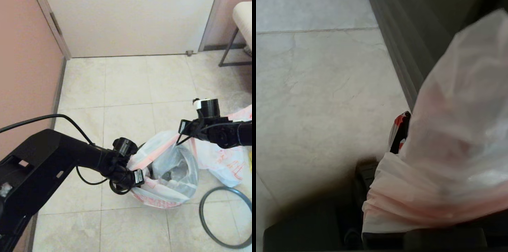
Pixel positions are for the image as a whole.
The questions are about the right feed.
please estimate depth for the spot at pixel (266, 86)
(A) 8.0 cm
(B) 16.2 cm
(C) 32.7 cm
C
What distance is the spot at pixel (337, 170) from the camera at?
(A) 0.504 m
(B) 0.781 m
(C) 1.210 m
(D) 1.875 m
A
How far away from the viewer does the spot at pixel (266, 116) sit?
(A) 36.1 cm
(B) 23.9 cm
A
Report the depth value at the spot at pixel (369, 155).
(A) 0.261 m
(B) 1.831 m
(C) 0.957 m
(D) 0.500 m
D
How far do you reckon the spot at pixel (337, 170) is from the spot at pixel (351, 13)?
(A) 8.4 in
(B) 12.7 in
B
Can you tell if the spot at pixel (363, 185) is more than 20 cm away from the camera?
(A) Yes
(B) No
A
